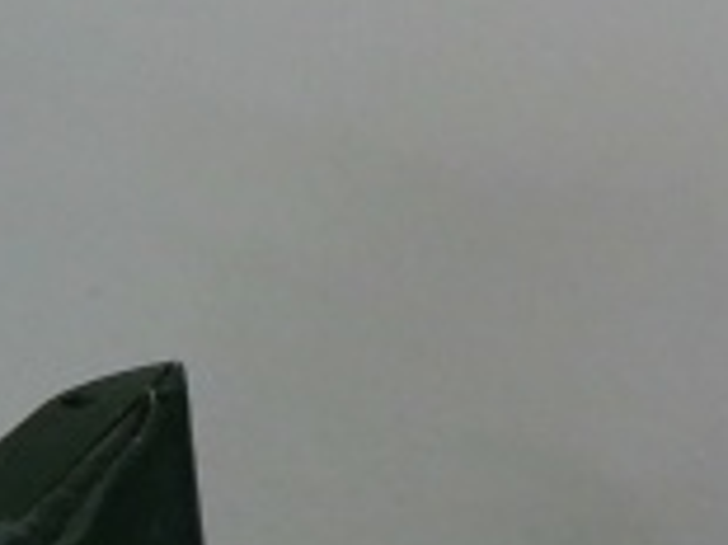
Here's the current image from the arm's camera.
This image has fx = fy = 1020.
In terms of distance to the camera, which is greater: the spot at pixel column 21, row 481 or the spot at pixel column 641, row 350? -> The spot at pixel column 641, row 350.
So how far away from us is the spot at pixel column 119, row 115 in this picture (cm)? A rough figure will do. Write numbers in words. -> Twenty centimetres.
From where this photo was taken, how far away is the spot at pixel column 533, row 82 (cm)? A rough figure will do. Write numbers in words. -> Twenty centimetres.
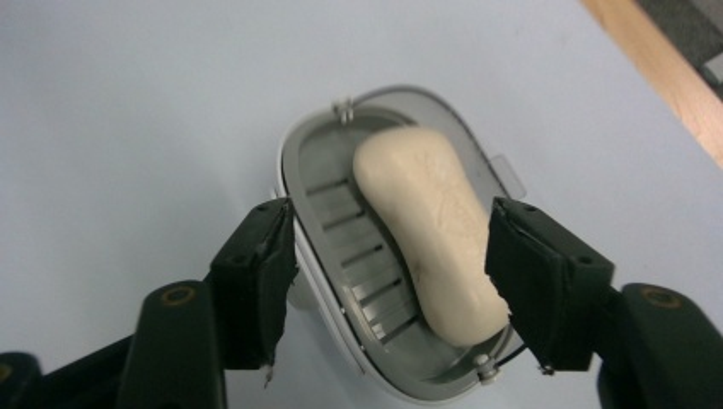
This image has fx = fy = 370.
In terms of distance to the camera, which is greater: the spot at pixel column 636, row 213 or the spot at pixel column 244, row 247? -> The spot at pixel column 636, row 213.
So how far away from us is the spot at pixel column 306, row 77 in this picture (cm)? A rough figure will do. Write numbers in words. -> Twenty-two centimetres.
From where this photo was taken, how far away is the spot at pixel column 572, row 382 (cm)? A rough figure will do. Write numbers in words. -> Nineteen centimetres.
